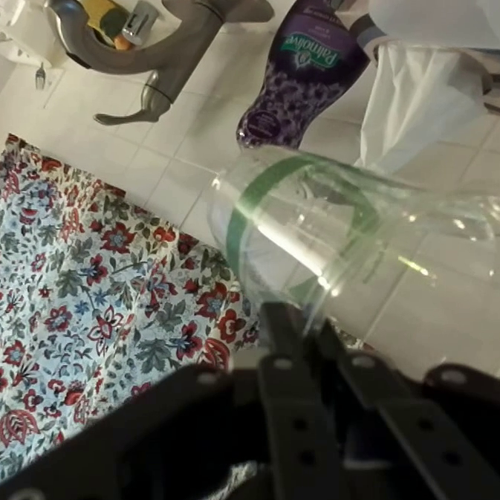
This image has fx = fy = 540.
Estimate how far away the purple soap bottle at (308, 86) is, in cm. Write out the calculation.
Real size ~ 8.7 cm
Edge pixels: (266, 61), (334, 102)
Size in the image = sqrt((334 - 266)**2 + (102 - 61)**2) = 79 px
Distance = focal length * real size / size in the image = 540 * 8.7 / 79 = 59.5 cm
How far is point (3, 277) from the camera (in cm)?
100.8
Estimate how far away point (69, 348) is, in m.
0.732
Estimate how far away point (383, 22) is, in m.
0.231
